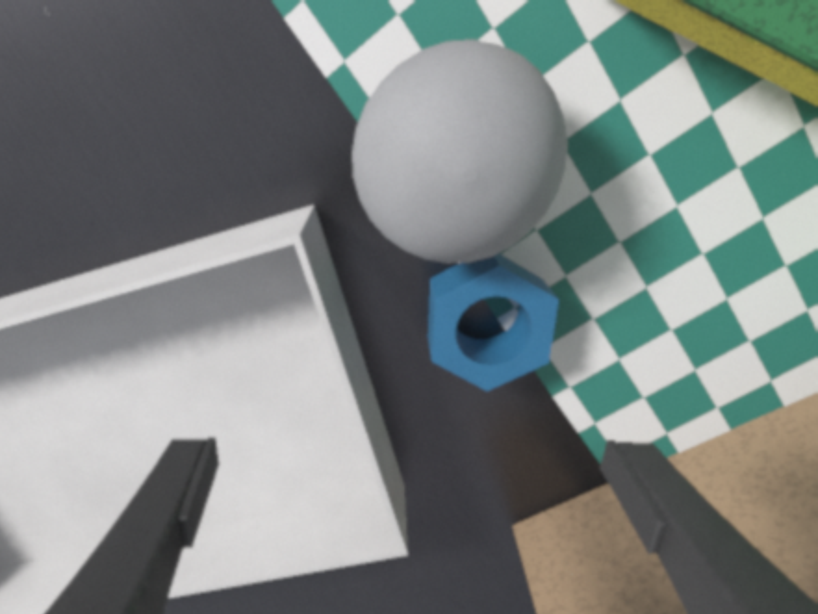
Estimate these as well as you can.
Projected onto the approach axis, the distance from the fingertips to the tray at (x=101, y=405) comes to 11cm.
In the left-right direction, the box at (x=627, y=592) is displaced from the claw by 8cm right.
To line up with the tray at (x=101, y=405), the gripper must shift left.
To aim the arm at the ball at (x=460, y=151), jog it 1cm right and 5cm up.
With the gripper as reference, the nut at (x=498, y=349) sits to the right.
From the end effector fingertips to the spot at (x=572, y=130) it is 13cm.
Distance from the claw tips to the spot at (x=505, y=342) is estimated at 11cm.
